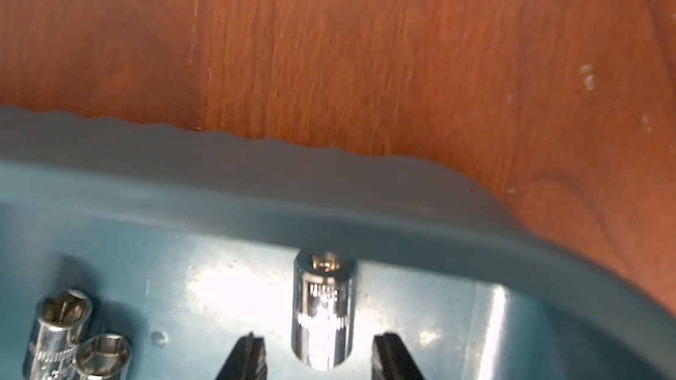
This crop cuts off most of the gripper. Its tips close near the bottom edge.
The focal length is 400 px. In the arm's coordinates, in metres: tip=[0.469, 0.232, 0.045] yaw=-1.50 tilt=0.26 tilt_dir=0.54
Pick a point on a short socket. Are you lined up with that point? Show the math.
Short socket: at (64, 308)
Where the gripper would land: (333, 331)
Offset right in the image ≈ -0.088 m
Offset up in the image ≈ -0.010 m (measured in the arm's xy plane; from this camera angle, the point appears above the landing spot)
Image right, in the arm's axes = (cos(yaw), sin(yaw)) = (cos(-1.50), sin(-1.50)) = (0.071, -0.997)
Image up, in the arm's axes = (-sin(yaw), cos(yaw)) = (0.997, 0.071)
Move = offset right × image right + offset up × image up = -0.088 × (0.071, -0.997) + (-0.010) × (0.997, 0.071) = (-0.016, 0.087) m
New position = tip + move = (0.469, 0.232) + (-0.016, 0.087) = (0.453, 0.319) m
Distance to move = √((-0.016)² + 0.087²) = 0.088 m
Lined up (within 0.02 m)? 0.088 ≥ 0.02, so no
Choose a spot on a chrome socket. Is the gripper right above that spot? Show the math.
Chrome socket: at (323, 274)
Where the gripper would land: (333, 331)
Offset right in the image ≈ -0.003 m
Offset up in the image ≈ 0.014 m
Image right, in the arm's axes = (cos(yaw), sin(yaw)) = (cos(-1.50), sin(-1.50)) = (0.071, -0.997)
Image up, in the arm's axes = (-sin(yaw), cos(yaw)) = (0.997, 0.071)
Move = offset right × image right + offset up × image up = -0.003 × (0.071, -0.997) + 0.014 × (0.997, 0.071) = (0.014, 0.004) m
New position = tip + move = (0.469, 0.232) + (0.014, 0.004) = (0.483, 0.236) m
Distance to move = √(0.014² + 0.004²) = 0.015 m
Lined up (within 0.02 m)? 0.015 < 0.02, so yes
